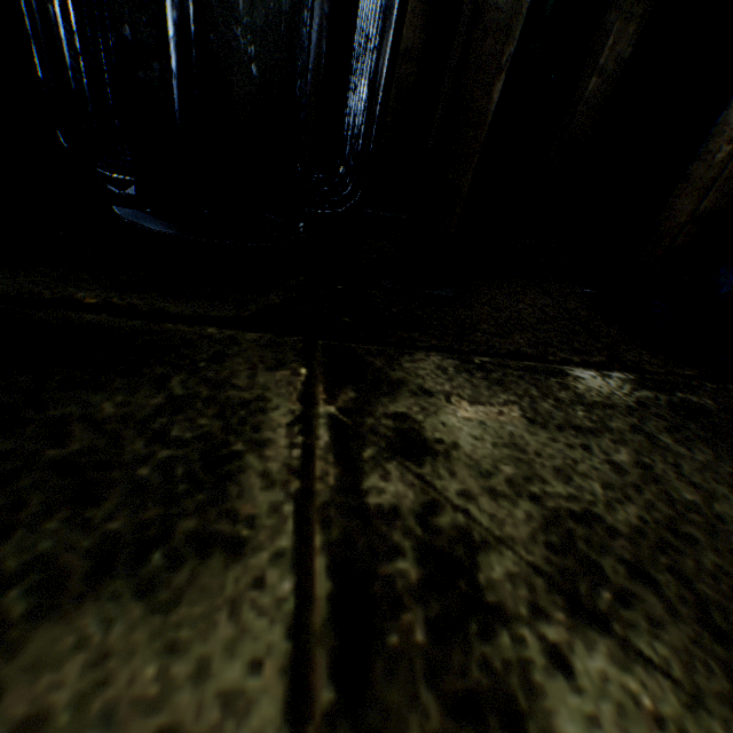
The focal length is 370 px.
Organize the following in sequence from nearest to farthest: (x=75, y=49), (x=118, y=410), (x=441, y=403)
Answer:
(x=118, y=410), (x=441, y=403), (x=75, y=49)

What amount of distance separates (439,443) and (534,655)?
29.6 inches

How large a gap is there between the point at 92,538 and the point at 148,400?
22.2 inches

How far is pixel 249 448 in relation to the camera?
4.47 feet

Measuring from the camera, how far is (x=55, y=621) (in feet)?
2.81

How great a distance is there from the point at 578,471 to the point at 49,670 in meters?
1.83

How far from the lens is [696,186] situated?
9.25 feet

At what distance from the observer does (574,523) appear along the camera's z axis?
138 cm

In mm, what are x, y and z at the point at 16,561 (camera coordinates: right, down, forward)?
(-894, 499, 936)

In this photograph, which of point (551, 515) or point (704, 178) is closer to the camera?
point (551, 515)

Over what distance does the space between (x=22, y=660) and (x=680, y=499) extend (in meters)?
2.27

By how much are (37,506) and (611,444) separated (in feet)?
7.50

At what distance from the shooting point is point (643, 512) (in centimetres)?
150

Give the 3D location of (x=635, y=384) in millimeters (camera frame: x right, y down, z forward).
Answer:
(1740, 115, 2375)

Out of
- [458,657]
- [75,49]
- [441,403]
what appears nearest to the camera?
[458,657]

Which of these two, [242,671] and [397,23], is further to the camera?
[397,23]

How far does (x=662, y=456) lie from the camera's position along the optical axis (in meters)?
1.83

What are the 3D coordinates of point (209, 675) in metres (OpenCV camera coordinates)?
(-0.36, 0.70, 0.84)

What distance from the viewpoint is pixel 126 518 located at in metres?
1.08

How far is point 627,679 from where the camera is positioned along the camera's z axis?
3.28 ft

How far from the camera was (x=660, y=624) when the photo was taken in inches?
44.9

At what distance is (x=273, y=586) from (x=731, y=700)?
1302 millimetres

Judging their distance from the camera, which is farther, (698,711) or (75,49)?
(75,49)
